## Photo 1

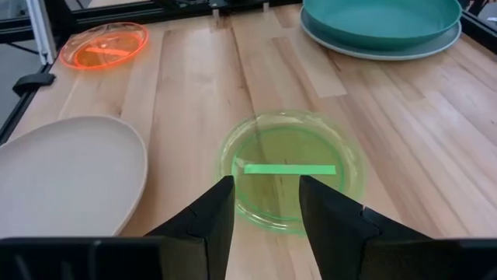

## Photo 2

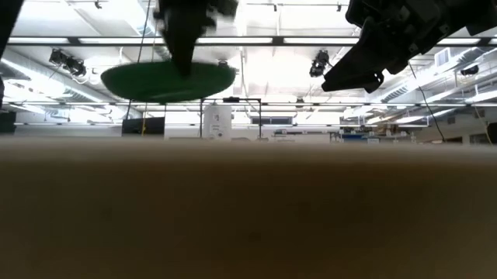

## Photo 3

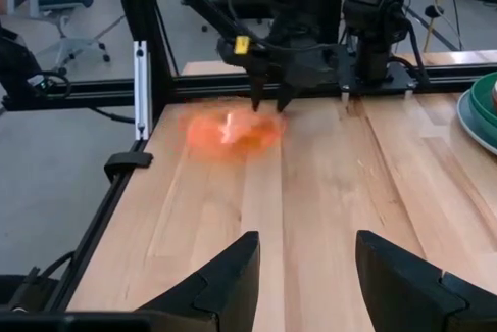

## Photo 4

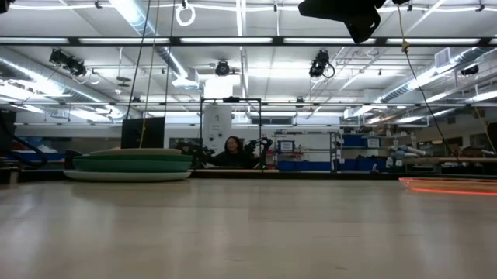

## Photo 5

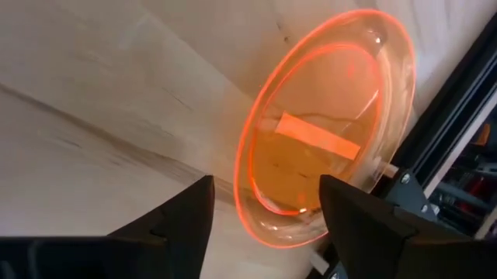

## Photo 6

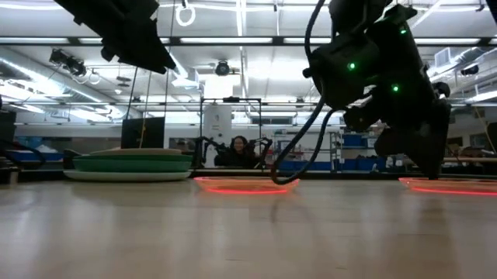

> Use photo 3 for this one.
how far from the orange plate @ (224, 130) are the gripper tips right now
40.2 cm
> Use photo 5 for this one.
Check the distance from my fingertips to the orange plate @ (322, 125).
8.2 cm
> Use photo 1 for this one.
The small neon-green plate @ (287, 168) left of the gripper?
Nope
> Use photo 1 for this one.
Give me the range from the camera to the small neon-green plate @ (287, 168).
27.4 cm
